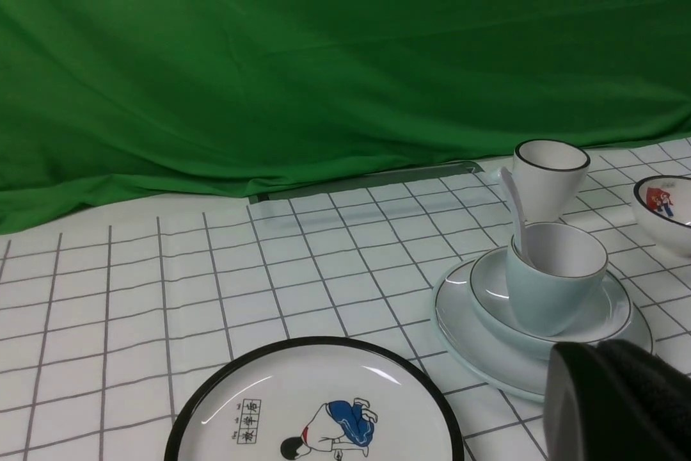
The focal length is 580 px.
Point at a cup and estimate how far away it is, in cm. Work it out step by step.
Pixel: (549, 287)
Edge pixels: (506, 266), (592, 291)
Size in pixels = √((592 - 506)² + (291 - 266)²) = 90 px
Real size ≈ 6.5 cm
Distance = focal length · real size / size in pixels = 580 · 6.5 / 90 = 41.9 cm
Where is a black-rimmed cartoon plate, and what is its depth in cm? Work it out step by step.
Pixel: (319, 397)
Edge pixels: (190, 398), (444, 398)
Size in pixels = 444 - 190 = 254 px
Real size ≈ 17.5 cm
Distance = focal length · real size / size in pixels = 580 · 17.5 / 254 = 40.0 cm
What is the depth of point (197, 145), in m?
0.66
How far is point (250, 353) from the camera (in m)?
0.43
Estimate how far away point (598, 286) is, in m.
0.44
